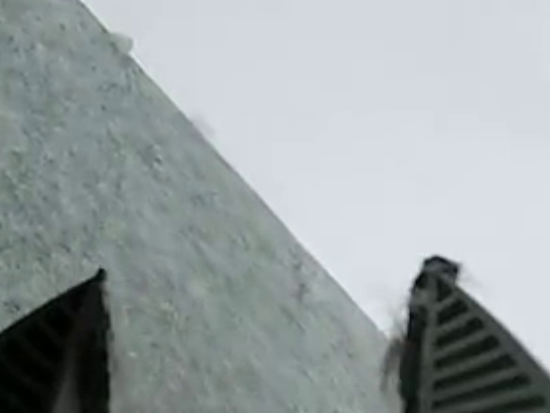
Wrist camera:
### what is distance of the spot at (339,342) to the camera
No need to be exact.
About 47 cm.

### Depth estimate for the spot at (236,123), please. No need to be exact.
Looks like 47 cm.

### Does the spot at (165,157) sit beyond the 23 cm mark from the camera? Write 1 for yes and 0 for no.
1

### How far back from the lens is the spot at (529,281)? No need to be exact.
It's roughly 50 cm from the lens.

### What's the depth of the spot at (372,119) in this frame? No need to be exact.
Around 46 cm.

